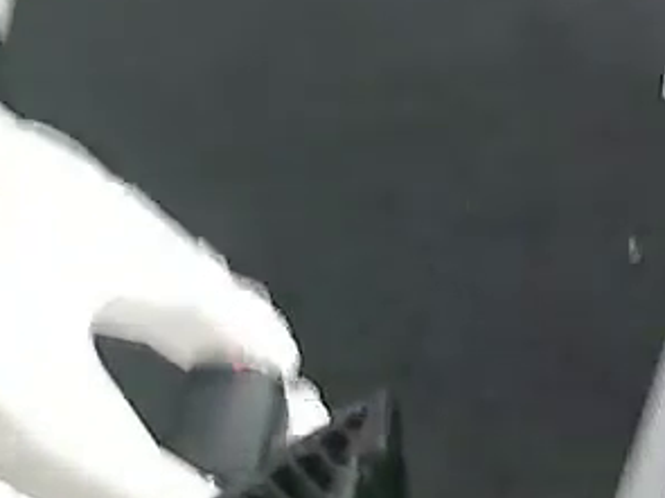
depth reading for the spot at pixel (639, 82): 46.9cm
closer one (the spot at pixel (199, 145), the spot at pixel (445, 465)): the spot at pixel (445, 465)
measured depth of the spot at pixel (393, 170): 44.1cm
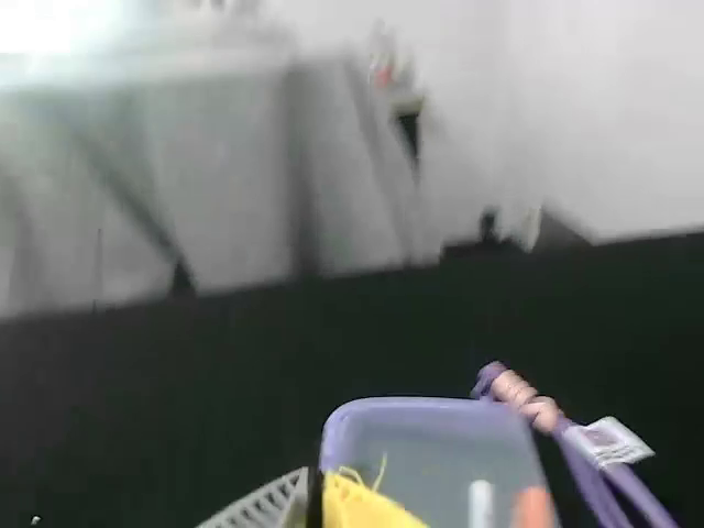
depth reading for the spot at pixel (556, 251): 36.4cm
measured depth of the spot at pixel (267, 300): 35.6cm
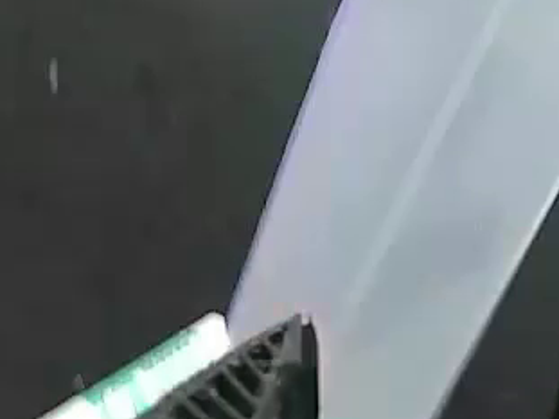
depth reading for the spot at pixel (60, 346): 29.9cm
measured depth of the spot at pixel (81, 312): 31.1cm
